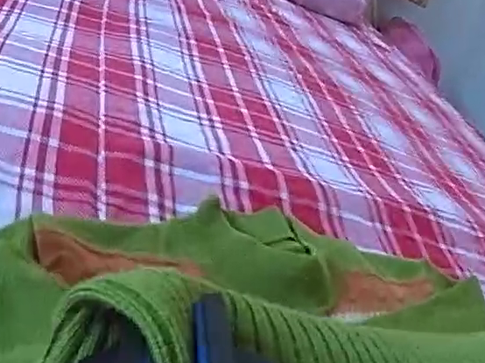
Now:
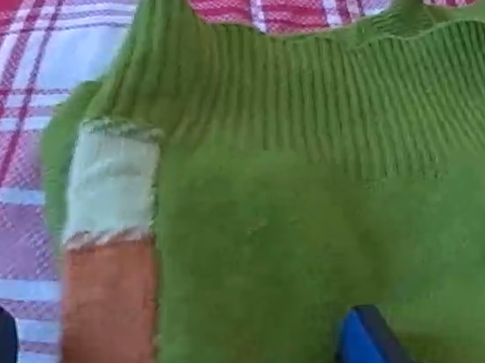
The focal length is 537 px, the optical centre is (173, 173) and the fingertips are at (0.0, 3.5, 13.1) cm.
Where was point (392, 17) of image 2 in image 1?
[196, 220]
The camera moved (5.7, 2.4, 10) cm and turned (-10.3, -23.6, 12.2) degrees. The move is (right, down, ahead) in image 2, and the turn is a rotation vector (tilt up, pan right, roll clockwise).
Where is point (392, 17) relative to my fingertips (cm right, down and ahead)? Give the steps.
In image 1: (196, 220)
Lens distortion: too large to triangulate
Depth by eye ~ 22.8 cm
Right of the camera ~ 10.2 cm
Down from the camera ~ -7.2 cm
From the fingertips = (right, down, depth) - fingertips = (10.2, -7.2, 22.8) - (0.0, 3.5, 13.1) = (10.2, -10.7, 9.7) cm
Between the fingers? no
